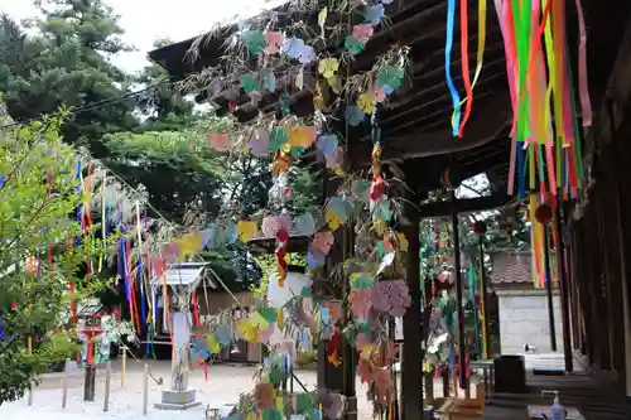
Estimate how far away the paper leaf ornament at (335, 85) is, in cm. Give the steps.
Edge pixels: (331, 76), (341, 92)
Actual size ≈ 8.3 cm
Size in pixels = √((341 - 331)² + (92 - 76)²) = 19 px
Focal length ≈ 530 px
Distance = focal length · actual size / size in pixels = 530 · 8.3 / 19 = 231.5 cm
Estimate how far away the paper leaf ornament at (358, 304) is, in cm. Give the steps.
Edge pixels: (360, 288), (360, 318)
Actual size ≈ 10.7 cm
Size in pixels = 318 - 288 = 30 px
Distance = focal length · actual size / size in pixels = 530 · 10.7 / 30 = 189.0 cm
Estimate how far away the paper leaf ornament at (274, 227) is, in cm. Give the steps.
Edge pixels: (261, 225), (291, 225)
Actual size ≈ 12.1 cm
Size in pixels = 291 - 261 = 30 px
Distance = focal length · actual size / size in pixels = 530 · 12.1 / 30 = 213.8 cm
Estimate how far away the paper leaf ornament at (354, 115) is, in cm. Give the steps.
Edge pixels: (353, 104), (353, 126)
Actual size ≈ 9.3 cm
Size in pixels = 126 - 104 = 22 px
Distance = focal length · actual size / size in pixels = 530 · 9.3 / 22 = 224.0 cm
